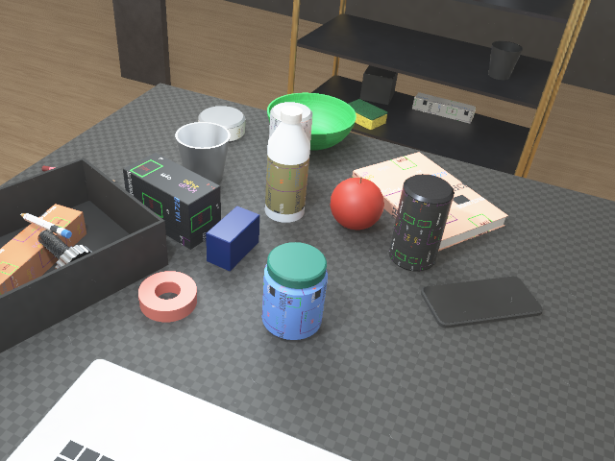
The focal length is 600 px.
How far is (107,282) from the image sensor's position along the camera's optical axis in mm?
732

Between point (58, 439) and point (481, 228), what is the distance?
638 mm

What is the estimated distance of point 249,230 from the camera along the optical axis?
31.82 inches

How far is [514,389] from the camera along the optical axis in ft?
2.248

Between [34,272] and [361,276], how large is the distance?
0.426m

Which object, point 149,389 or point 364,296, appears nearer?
point 149,389

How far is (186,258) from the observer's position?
0.813m

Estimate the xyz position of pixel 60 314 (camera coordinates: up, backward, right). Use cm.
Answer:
(-10.0, -69.9, -29.5)

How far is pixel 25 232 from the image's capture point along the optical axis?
0.763 meters

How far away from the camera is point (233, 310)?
0.744m

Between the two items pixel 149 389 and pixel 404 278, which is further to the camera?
pixel 404 278

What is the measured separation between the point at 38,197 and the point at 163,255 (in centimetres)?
20.9

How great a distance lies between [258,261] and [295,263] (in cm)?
15.8

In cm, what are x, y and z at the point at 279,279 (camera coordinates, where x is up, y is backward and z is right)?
(-5.4, -65.9, -3.1)

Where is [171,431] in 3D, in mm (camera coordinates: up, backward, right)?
(-201, -590, -135)

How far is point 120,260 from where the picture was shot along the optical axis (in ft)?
2.397

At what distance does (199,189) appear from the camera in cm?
81.0

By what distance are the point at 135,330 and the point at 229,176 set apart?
35.8 centimetres

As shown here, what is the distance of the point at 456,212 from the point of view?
0.918 metres

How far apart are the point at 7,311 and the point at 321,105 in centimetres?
68.8
